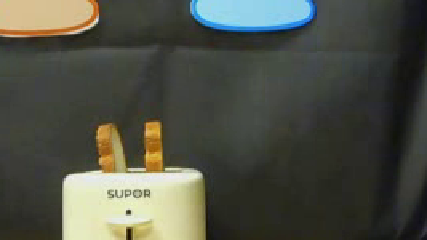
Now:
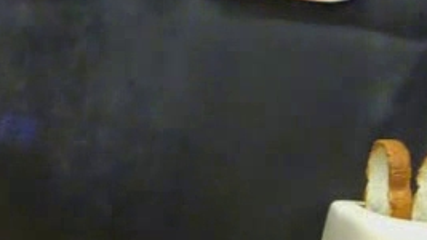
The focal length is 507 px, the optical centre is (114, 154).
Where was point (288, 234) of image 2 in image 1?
hidden
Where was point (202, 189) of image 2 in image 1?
[10, 179]
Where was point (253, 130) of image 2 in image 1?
[35, 133]
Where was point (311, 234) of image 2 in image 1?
hidden
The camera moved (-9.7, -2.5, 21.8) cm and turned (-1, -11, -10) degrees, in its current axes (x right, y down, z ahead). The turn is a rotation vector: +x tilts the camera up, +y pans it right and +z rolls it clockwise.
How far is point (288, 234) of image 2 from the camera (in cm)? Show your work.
Same point in image 1: hidden, so can't triangulate
Depth ≈ 46.4 cm
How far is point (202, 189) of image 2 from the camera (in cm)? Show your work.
Same point in image 1: (10, 179)
Lens distortion: too large to triangulate
Depth ≈ 47.7 cm
